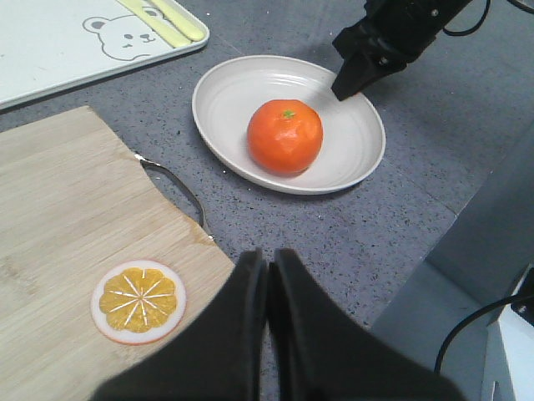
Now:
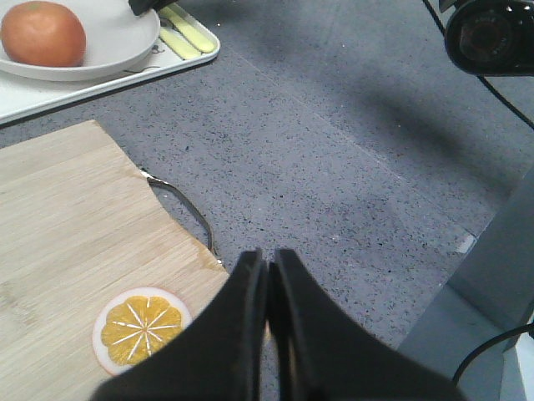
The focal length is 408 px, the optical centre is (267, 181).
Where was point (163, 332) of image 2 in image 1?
[157, 300]
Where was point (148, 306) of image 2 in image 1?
[144, 277]
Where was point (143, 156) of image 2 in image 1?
[136, 140]
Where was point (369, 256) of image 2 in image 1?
[353, 232]
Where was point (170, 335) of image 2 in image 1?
[164, 303]
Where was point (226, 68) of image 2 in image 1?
[216, 56]
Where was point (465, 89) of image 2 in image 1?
[449, 75]
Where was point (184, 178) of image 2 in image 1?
[176, 161]
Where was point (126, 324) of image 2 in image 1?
[123, 293]
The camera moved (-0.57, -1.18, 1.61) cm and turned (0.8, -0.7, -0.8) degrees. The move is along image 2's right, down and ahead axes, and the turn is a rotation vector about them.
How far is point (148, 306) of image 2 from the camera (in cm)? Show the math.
In image 1: (144, 277)
Lens distortion: small
Corrected for the turn = (144, 277) rotated by (-0.8, 0.7, 0.8) degrees = (148, 281)
Disparity in y = 281 - 306 = -25 px
Pixels from centre = 281 - 181 = 100 px
Depth = (focal length * move down - pixels from centre * move ahead) / disparity = (408 * (-1.18) - 100 * 1.61) / (-25) = (-481.44 - 161) / (-25) = -642.44 / (-25) = 25.7 cm
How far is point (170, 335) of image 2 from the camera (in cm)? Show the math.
In image 1: (164, 303)
Lens distortion: small
Corrected for the turn = (164, 303) rotated by (-0.8, 0.7, 0.8) degrees = (167, 307)
Disparity in y = 307 - 335 = -28 px
Pixels from centre = 307 - 181 = 126 px
Depth = (focal length * move down - pixels from centre * move ahead) / disparity = (408 * (-1.18) - 126 * 1.61) / (-28) = (-481.44 - 202.86) / (-28) = -684.3 / (-28) = 24.4 cm
